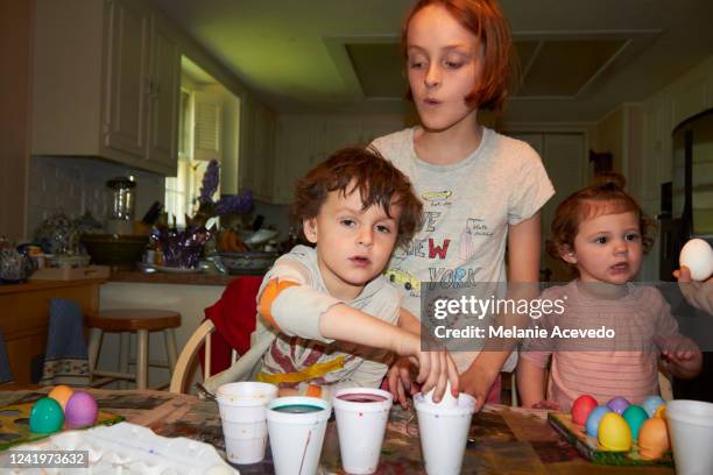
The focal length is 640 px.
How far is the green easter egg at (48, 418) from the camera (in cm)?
82.6
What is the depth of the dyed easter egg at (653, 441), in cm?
79.7
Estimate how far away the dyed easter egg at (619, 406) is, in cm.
91.5
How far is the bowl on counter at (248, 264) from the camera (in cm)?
297.9
